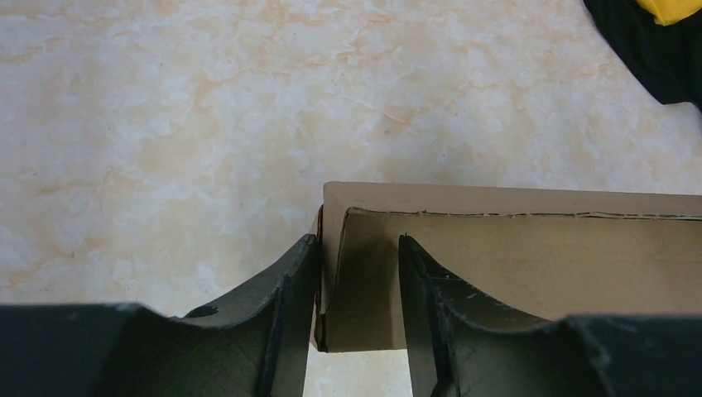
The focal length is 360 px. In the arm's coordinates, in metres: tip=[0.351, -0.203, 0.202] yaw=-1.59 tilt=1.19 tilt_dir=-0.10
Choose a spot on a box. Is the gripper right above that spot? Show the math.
Box: at (566, 252)
Where the gripper would land: (356, 244)
Gap right in the image ≈ 0.104 m
Gap up in the image ≈ 0.000 m
Image right, in the arm's axes = (cos(yaw), sin(yaw)) = (cos(-1.59), sin(-1.59)) = (-0.019, -1.000)
Image up, in the arm's axes = (-sin(yaw), cos(yaw)) = (1.000, -0.019)
Move = gap right × image right + gap up × image up = 0.104 × (-0.019, -1.000) + 0.000 × (1.000, -0.019) = (-0.002, -0.104) m
New position = tip + move = (0.351, -0.203) + (-0.002, -0.104) = (0.349, -0.307) m
Distance to move = √((-0.002)² + (-0.104)²) = 0.104 m
Lined up (within 0.02 m)? 0.104 ≥ 0.02, so no
